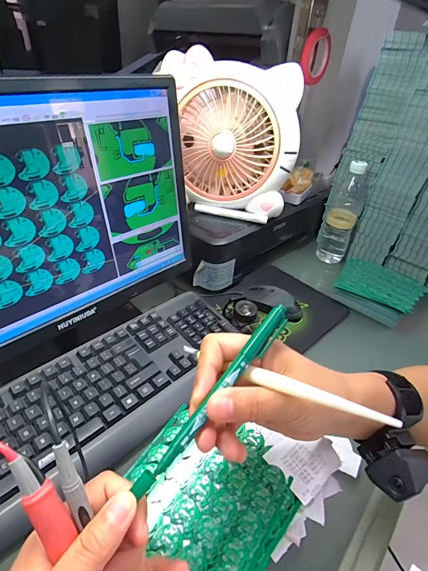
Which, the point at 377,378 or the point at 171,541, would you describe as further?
the point at 377,378

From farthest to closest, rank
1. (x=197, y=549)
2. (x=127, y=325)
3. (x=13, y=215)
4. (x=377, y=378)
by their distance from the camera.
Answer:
(x=127, y=325), (x=13, y=215), (x=377, y=378), (x=197, y=549)

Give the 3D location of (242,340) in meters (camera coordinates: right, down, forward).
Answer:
(0.020, 0.039, 0.229)

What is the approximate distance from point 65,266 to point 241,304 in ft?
0.89

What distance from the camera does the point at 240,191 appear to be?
61.3 cm

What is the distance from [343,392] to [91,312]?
355 mm

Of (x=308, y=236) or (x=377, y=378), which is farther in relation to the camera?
(x=308, y=236)

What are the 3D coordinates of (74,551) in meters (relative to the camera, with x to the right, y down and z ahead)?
(-0.070, 0.133, 0.161)

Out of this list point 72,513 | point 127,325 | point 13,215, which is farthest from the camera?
point 127,325

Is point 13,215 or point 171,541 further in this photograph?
point 13,215

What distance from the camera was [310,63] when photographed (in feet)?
2.71

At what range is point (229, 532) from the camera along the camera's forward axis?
0.24 meters

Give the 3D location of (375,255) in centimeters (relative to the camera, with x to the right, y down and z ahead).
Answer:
(36.0, -6.6, 71.7)

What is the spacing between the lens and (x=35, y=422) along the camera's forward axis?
14.46 inches

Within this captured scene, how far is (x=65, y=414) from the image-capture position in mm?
378

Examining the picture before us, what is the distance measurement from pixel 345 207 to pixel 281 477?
1.983ft

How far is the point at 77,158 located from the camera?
0.38 meters

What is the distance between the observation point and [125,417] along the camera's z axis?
38.8 cm

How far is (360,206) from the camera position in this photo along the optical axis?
0.70 m

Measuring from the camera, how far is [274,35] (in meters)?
1.70

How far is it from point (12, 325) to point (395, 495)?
435mm

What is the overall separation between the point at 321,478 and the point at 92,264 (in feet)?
1.20

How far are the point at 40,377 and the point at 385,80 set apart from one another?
77.9cm
